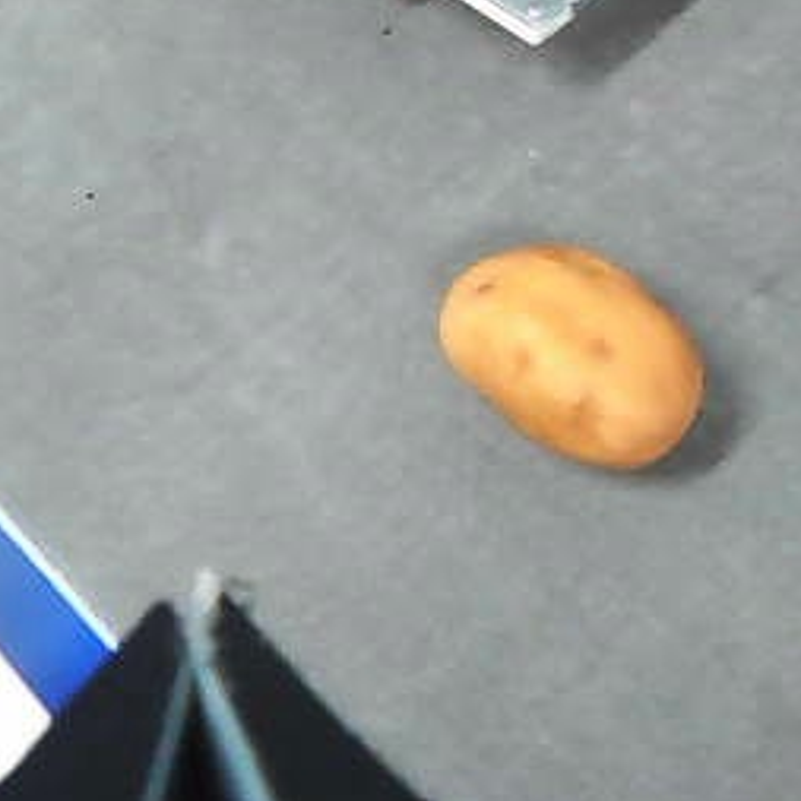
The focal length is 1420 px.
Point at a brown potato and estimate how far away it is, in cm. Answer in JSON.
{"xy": [549, 330], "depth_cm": 46.4}
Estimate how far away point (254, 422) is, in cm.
52.5
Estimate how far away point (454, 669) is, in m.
0.47
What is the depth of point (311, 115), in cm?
59.1
